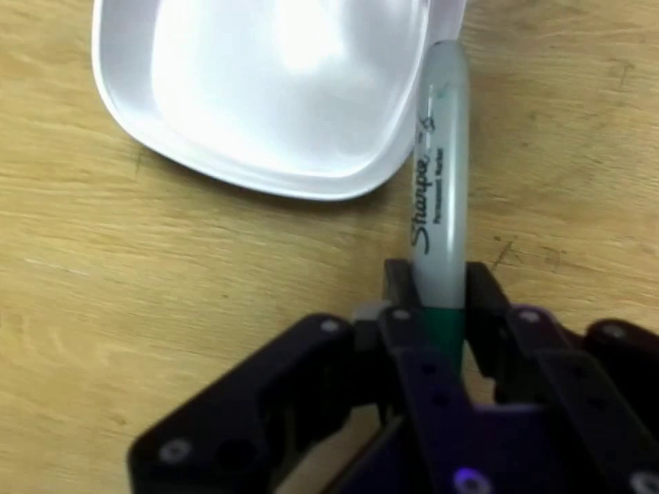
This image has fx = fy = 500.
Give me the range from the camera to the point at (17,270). 334 millimetres
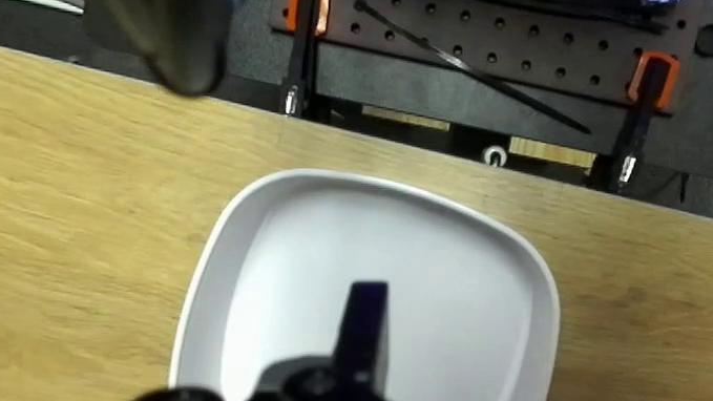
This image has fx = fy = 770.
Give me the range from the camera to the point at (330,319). 429 millimetres
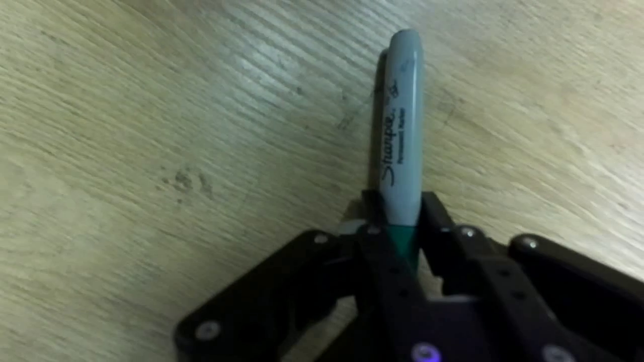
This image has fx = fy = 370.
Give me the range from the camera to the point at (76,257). 169 millimetres
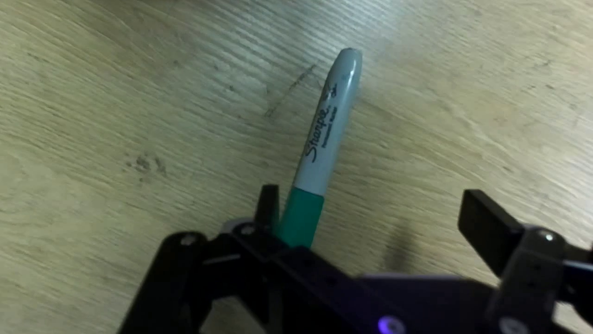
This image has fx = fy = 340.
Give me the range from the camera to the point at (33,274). 200 millimetres
